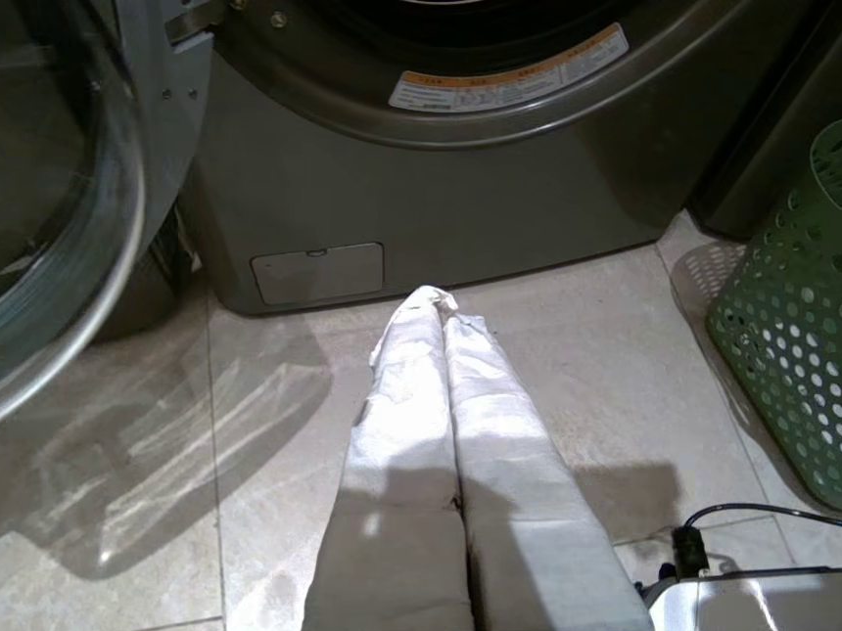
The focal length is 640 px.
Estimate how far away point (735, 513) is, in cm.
78.1
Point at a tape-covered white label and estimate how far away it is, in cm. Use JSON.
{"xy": [432, 94], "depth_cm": 63.2}
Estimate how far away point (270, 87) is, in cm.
56.3
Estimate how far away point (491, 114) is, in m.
0.655
